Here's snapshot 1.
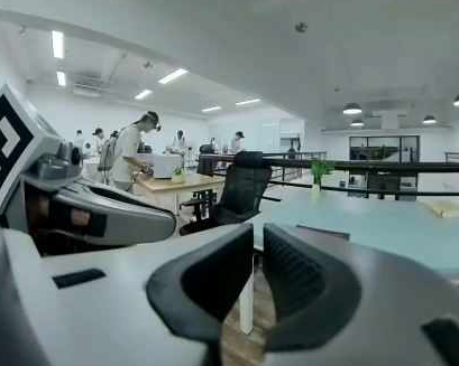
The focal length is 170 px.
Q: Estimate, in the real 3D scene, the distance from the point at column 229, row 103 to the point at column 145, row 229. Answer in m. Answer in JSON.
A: {"answer_m": 6.24}
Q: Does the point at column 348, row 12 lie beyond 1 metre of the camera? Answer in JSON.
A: {"answer": true}
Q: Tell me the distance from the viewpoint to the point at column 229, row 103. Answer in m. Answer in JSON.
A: {"answer_m": 5.66}
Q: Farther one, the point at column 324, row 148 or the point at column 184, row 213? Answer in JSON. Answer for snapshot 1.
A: {"answer": "point at column 324, row 148"}
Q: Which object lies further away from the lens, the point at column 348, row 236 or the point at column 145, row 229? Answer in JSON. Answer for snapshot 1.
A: {"answer": "point at column 348, row 236"}
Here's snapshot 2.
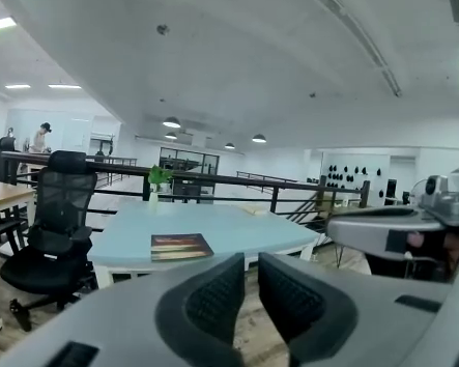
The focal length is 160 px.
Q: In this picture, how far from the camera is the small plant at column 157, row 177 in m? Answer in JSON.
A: {"answer_m": 0.94}
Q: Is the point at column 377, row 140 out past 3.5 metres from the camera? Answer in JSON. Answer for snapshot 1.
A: {"answer": true}
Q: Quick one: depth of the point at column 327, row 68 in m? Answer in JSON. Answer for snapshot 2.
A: {"answer_m": 2.38}
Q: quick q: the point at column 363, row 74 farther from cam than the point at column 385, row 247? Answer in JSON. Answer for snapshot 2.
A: {"answer": true}
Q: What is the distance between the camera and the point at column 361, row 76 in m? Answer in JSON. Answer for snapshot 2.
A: {"answer_m": 2.22}
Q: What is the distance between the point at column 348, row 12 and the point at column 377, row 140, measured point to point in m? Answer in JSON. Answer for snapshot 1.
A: {"answer_m": 5.70}
